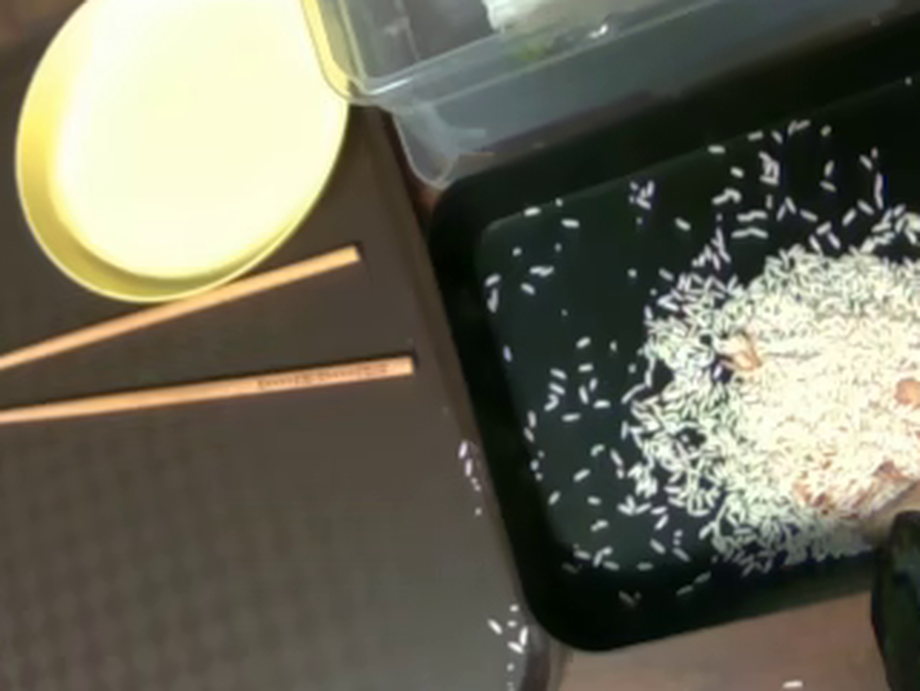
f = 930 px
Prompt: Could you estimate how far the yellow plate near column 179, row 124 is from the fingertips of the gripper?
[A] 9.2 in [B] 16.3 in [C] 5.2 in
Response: B

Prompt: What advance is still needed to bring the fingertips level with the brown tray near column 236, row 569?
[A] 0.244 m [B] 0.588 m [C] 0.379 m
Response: A

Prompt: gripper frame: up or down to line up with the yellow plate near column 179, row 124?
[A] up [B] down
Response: B

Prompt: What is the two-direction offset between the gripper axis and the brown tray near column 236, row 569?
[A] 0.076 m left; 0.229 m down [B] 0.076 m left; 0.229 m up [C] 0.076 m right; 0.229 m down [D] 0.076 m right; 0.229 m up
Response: A

